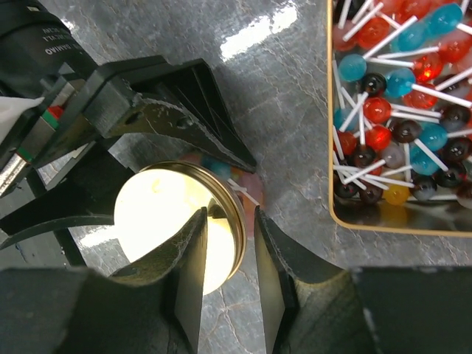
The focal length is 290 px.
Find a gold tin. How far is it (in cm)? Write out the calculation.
Pixel: (156, 202)
Opposite edges: (119, 194), (244, 248)
Span in the image = sqrt((244 - 119)**2 + (248 - 194)**2) = 136 px
Physical span ~ 8.1 cm
Depth = focal length * physical span / span in the image = 290 * 8.1 / 136 = 17.3 cm
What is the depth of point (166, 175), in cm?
15.9
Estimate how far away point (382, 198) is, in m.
0.178
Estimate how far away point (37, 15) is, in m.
0.140
